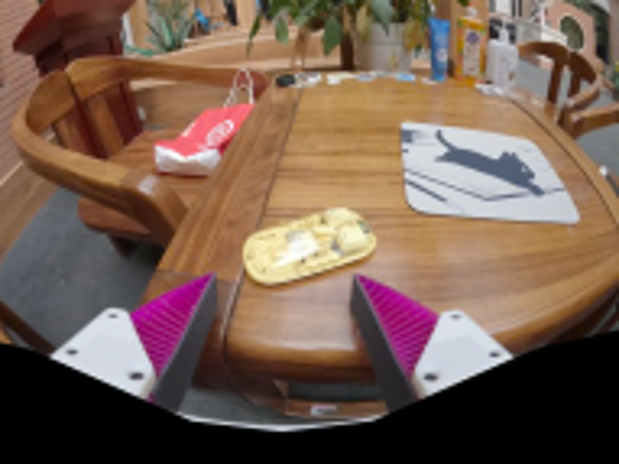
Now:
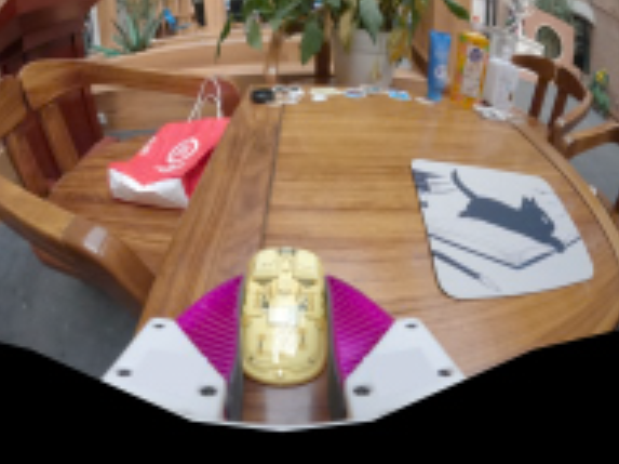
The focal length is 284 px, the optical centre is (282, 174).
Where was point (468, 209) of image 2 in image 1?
[445, 155]
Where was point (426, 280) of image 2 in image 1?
[397, 198]
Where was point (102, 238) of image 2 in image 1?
[154, 183]
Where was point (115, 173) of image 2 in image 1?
[160, 149]
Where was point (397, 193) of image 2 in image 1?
[383, 143]
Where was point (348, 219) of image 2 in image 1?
[341, 159]
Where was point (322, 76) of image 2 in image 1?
[347, 67]
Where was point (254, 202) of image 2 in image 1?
[271, 152]
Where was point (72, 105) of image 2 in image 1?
[114, 99]
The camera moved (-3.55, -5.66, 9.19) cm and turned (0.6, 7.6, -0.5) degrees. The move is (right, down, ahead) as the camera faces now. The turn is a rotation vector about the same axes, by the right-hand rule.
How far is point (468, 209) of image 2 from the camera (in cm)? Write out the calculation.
Match in image 1: (445, 155)
Lens distortion: too large to triangulate
Depth by eye ~ 25.8 cm
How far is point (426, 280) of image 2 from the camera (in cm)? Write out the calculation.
Match in image 1: (397, 198)
Lens distortion: too large to triangulate
Depth by eye ~ 19.6 cm
